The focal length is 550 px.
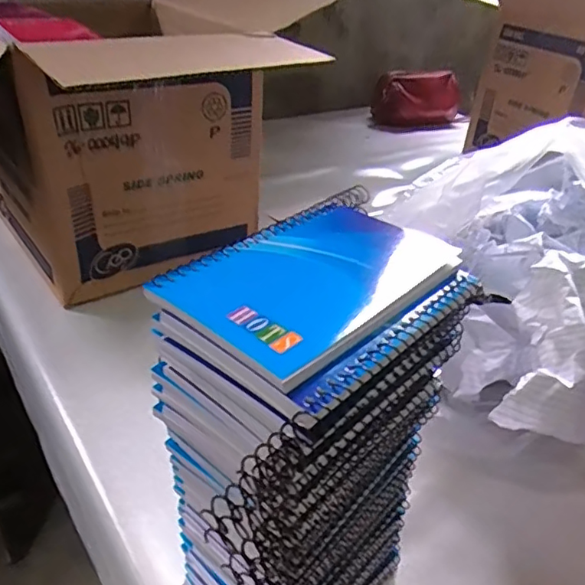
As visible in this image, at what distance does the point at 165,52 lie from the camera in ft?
1.825

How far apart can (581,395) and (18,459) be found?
1.208 m

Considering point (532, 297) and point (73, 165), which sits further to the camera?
point (73, 165)

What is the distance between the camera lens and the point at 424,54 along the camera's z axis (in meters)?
1.592

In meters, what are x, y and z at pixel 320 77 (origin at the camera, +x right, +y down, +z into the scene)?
(0.076, -0.582, 1.490)

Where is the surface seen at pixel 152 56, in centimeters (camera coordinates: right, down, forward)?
(-14.0, -23.7, 55.3)

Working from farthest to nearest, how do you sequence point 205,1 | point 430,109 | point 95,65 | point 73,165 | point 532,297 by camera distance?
1. point 430,109
2. point 205,1
3. point 73,165
4. point 95,65
5. point 532,297

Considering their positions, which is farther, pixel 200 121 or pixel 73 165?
pixel 200 121

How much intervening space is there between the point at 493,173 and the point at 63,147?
0.434 meters

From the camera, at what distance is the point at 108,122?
577mm

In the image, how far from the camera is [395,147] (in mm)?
1288

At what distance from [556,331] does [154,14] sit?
0.725m

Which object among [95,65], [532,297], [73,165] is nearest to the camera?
[532,297]

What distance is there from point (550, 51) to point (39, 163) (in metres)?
0.875

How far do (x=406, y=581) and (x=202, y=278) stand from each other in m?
0.293

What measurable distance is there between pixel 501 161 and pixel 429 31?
1181 mm

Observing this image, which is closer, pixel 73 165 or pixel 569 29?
pixel 73 165

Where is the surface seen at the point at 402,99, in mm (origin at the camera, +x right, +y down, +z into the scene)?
(261, -460, 1309)

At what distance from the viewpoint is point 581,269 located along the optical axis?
18.33 inches

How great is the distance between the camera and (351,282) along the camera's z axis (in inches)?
10.98

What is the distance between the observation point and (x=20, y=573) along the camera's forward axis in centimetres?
110.5

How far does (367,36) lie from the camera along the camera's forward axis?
150.7 cm

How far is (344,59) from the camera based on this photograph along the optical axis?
1.507 metres
